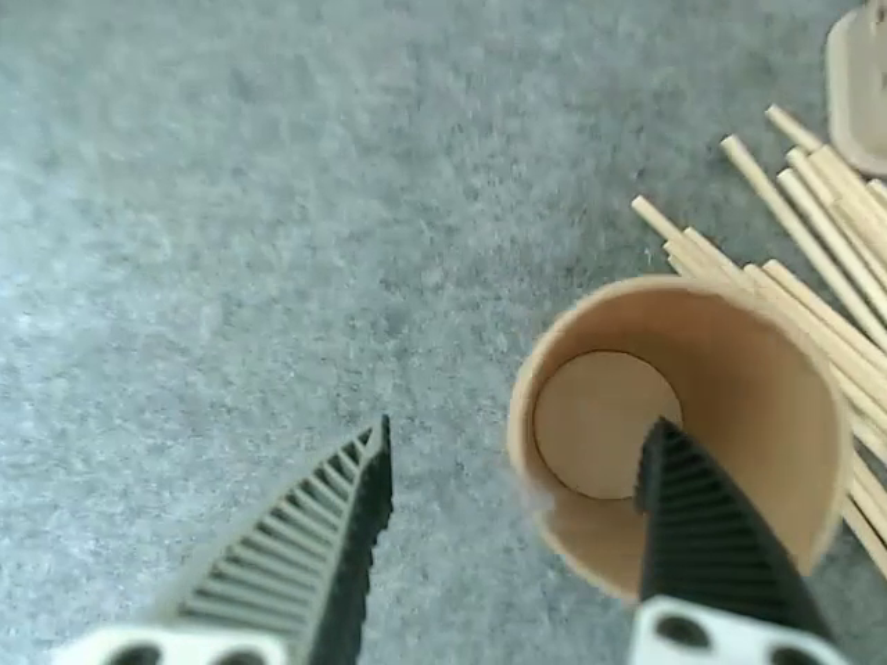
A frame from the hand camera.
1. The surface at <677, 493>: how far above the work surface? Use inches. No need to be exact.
6 inches.
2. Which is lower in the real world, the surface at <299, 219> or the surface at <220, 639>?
The surface at <299, 219>.
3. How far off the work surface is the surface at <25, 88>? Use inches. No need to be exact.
0 inches.
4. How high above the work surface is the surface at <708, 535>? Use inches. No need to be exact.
6 inches.
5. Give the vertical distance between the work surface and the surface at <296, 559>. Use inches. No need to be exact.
6 inches.
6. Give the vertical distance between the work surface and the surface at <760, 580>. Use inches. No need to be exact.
6 inches.
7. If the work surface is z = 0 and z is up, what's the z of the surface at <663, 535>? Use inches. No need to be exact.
6 inches.
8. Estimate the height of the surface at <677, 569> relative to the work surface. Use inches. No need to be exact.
6 inches.
